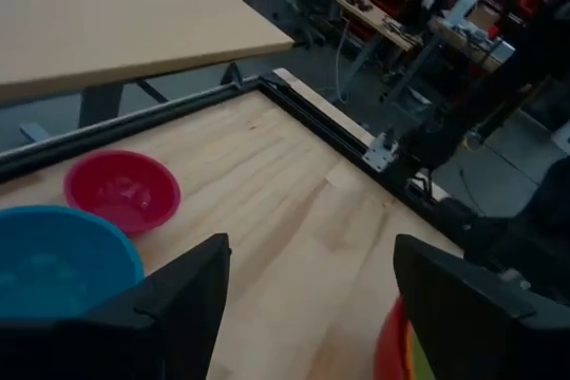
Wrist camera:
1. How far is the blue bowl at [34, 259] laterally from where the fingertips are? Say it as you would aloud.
left by twenty-four centimetres
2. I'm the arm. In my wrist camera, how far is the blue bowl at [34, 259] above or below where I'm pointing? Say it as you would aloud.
down by ten centimetres
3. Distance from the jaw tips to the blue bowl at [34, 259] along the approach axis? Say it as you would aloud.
seventeen centimetres
